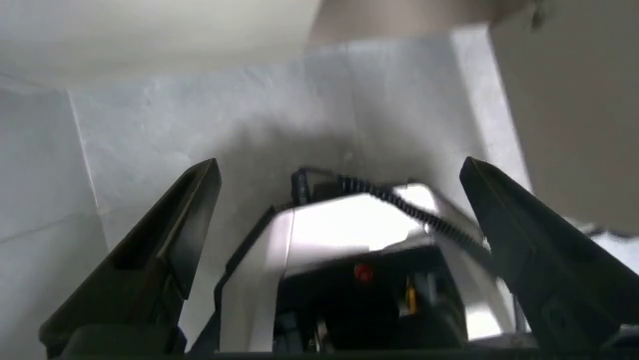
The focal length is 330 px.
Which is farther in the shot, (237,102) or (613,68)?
(237,102)

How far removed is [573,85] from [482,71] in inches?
10.84

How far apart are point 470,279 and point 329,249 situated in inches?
9.52

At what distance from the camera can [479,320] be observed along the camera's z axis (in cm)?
54.0

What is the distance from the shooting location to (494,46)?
0.634m

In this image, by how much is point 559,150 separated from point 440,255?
0.296 meters

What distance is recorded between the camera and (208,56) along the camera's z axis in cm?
50.7

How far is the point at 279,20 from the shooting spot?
410 mm

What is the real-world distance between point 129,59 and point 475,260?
60.1cm

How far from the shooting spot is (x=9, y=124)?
451mm

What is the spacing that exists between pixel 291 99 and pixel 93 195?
1.440 ft

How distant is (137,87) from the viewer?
24.45 inches

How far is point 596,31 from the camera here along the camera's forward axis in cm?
45.2

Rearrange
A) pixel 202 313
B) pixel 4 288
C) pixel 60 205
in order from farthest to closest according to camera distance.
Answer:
pixel 202 313 > pixel 60 205 > pixel 4 288

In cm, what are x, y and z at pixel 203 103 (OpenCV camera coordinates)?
(-23.5, -16.3, 64.9)

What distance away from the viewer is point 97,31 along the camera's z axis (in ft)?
1.113

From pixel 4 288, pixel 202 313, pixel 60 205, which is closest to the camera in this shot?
pixel 4 288

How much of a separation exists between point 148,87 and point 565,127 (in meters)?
0.762

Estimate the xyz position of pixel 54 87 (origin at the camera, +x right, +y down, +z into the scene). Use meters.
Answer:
(-0.427, -0.157, 0.514)

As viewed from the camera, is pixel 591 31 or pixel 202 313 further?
pixel 202 313

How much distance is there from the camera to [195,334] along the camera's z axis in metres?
0.722

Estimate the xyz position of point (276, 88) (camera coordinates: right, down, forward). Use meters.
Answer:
(-0.092, -0.200, 0.675)

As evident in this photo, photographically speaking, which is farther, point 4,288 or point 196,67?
point 196,67
